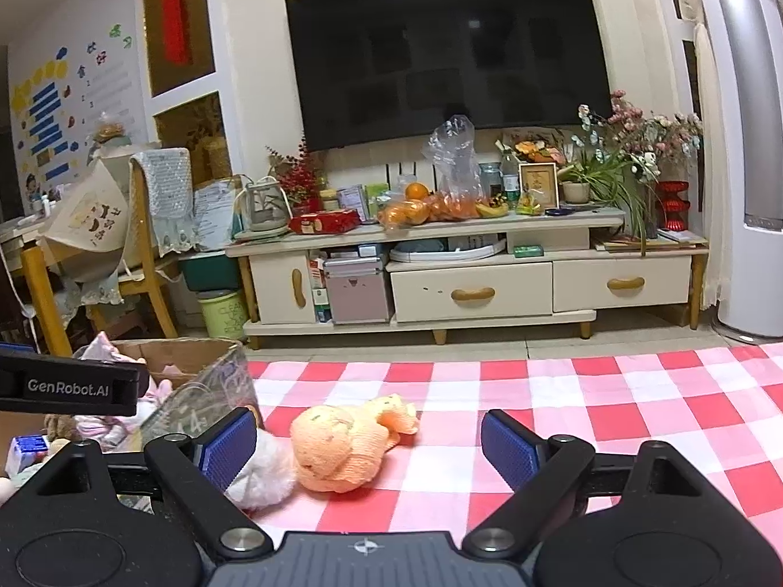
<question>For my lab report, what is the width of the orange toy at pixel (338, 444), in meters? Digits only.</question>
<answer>0.057</answer>
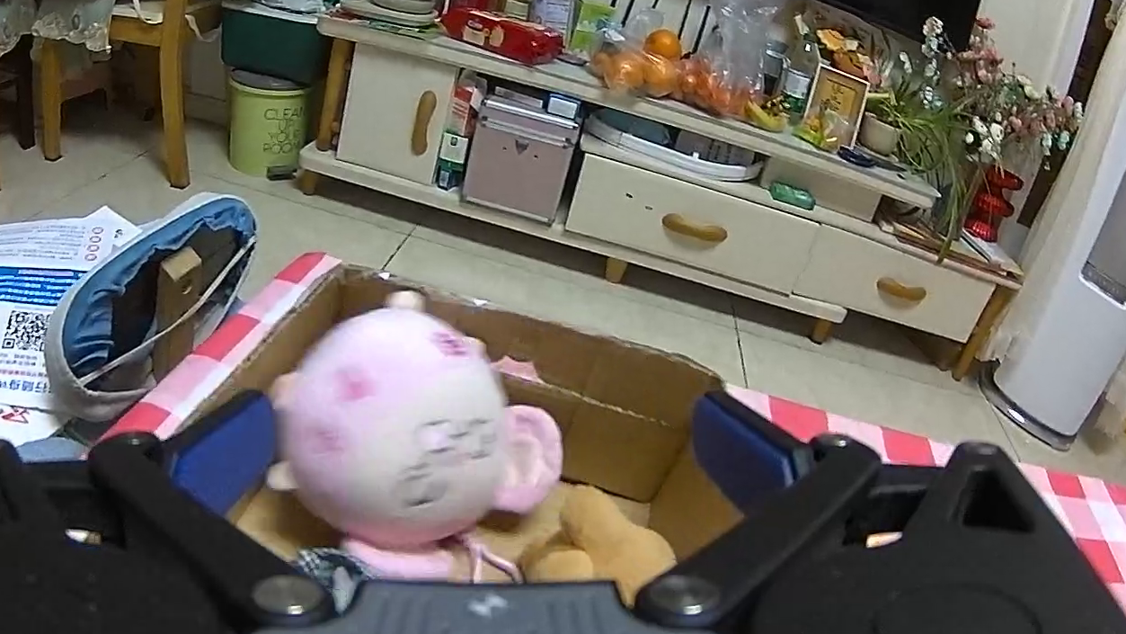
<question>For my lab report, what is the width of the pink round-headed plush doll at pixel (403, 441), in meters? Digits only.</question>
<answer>0.095</answer>
